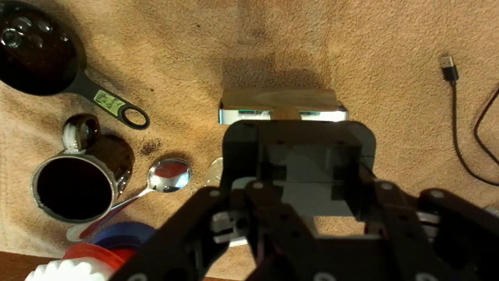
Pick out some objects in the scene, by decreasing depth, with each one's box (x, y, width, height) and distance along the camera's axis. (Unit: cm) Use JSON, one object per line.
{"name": "clear glass object", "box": [203, 157, 20, 30], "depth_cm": 36.3}
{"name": "black USB cable", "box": [441, 56, 58, 131], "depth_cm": 33.9}
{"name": "silver metal spoon", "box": [66, 158, 126, 84], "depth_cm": 33.4}
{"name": "dark ceramic mug", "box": [32, 114, 102, 110], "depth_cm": 30.5}
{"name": "red plastic cup", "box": [63, 243, 62, 27], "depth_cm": 29.8}
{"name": "black frying pan", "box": [0, 1, 150, 129], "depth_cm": 29.6}
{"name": "clear glass object", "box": [29, 35, 15, 13], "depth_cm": 29.1}
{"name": "clear glass object", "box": [38, 21, 15, 12], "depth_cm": 28.9}
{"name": "clear glass object", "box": [0, 28, 21, 20], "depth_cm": 28.4}
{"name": "clear glass object", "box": [12, 16, 20, 17], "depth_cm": 28.4}

